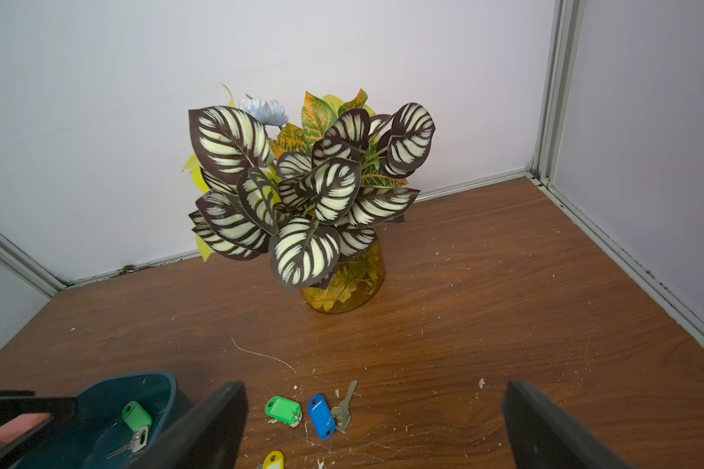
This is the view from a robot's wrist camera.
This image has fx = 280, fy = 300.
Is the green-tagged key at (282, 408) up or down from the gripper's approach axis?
Down.
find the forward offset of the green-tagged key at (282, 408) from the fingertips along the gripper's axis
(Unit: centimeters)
Roughly 15.5 cm.
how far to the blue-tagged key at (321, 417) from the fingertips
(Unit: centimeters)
Roughly 27.1 cm.
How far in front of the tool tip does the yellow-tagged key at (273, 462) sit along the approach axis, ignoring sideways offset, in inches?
Roughly 4.2 in.
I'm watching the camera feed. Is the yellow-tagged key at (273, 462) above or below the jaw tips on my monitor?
Below.
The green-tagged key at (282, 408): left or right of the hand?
Left.
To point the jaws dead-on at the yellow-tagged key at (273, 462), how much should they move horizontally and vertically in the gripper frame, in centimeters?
Left 9.9 cm, down 24.7 cm.
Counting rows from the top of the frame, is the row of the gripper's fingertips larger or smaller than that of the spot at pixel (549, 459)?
Smaller.
